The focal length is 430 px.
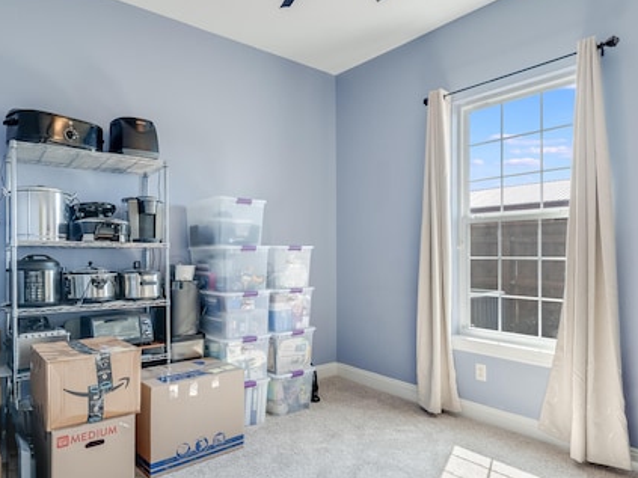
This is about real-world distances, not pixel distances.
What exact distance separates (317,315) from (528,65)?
102 inches

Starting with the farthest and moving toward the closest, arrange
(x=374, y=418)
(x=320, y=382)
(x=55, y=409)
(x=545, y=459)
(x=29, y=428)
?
1. (x=320, y=382)
2. (x=374, y=418)
3. (x=545, y=459)
4. (x=29, y=428)
5. (x=55, y=409)

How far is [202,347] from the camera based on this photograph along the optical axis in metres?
2.98

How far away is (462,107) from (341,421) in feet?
8.30

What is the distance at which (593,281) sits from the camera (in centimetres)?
254

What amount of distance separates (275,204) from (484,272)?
1.83m

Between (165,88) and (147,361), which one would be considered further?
(165,88)

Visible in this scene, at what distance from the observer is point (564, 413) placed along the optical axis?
267 cm

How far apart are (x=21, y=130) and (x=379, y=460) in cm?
272

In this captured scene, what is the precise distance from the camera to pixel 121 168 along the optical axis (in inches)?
111

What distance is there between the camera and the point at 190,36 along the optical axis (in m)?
3.34

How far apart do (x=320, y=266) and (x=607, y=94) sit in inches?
98.6

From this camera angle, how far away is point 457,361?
10.8 ft

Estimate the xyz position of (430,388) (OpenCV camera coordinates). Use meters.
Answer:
(0.83, 1.14, 3.29)

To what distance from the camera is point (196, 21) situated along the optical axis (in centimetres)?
329

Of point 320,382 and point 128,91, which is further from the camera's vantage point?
point 320,382

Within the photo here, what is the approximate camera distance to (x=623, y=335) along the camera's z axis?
2570mm

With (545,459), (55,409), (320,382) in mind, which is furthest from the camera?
(320,382)

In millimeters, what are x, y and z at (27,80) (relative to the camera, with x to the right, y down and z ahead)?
(-1834, -992, 2569)

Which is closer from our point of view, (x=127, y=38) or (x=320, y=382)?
(x=127, y=38)

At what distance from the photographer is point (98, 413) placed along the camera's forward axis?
6.14 feet

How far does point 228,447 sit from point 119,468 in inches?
28.4

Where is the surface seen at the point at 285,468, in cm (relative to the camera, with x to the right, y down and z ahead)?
(-19, 129, 234)
